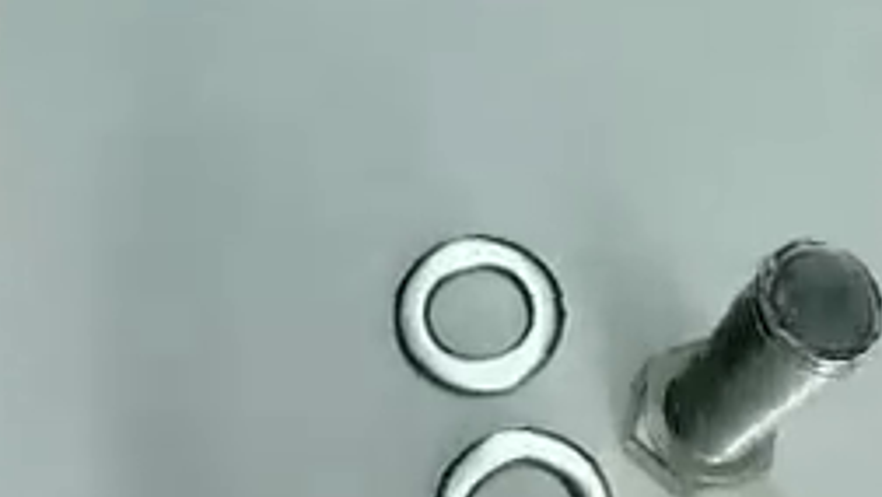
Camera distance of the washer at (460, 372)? 15.7 centimetres
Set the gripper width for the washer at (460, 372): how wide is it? 3.6 centimetres
